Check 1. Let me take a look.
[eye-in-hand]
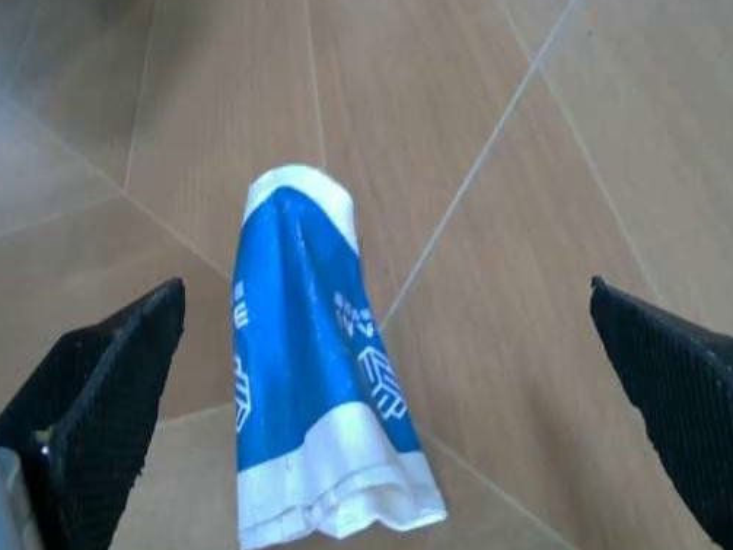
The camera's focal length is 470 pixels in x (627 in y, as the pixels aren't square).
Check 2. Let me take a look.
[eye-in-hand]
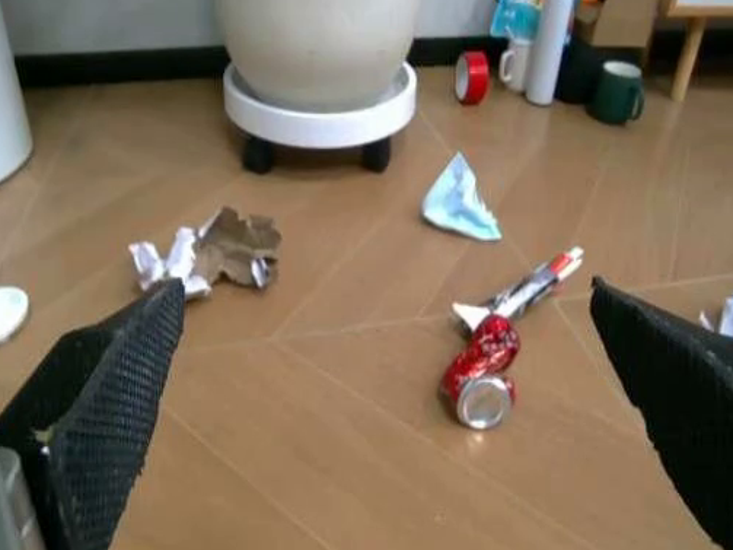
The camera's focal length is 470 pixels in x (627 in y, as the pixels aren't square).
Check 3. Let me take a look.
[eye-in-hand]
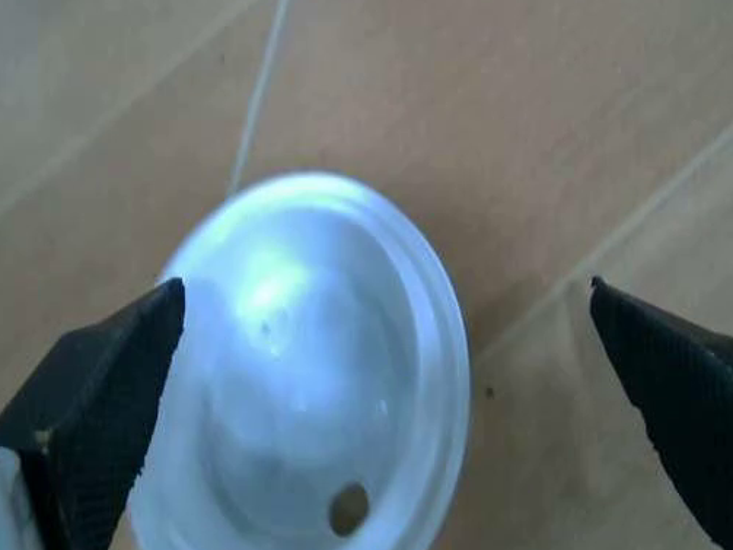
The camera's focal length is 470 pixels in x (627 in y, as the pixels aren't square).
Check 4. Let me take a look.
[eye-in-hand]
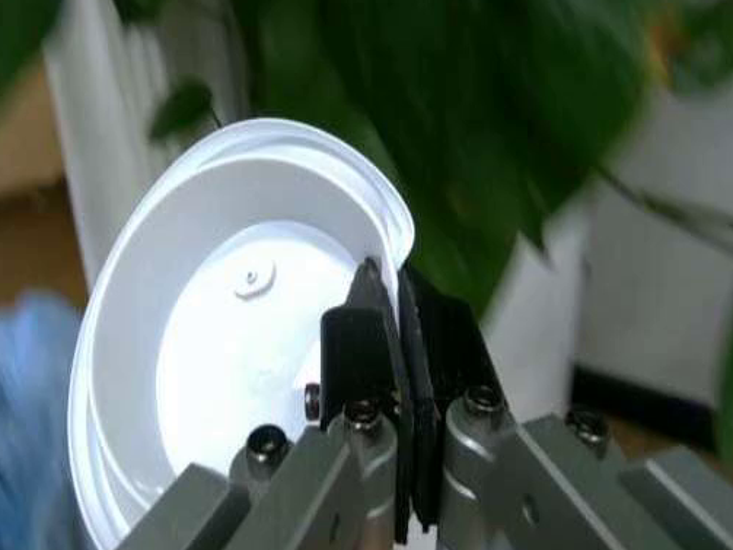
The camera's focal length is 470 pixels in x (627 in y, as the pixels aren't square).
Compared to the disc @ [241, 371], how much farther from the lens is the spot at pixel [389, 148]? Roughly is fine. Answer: 116 mm.
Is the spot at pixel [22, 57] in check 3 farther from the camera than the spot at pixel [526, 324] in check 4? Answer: No.
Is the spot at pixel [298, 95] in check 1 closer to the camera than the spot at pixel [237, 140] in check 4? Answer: No.
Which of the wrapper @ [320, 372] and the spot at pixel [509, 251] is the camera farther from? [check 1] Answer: The spot at pixel [509, 251].
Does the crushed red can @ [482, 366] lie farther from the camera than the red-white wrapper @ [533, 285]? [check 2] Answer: No.
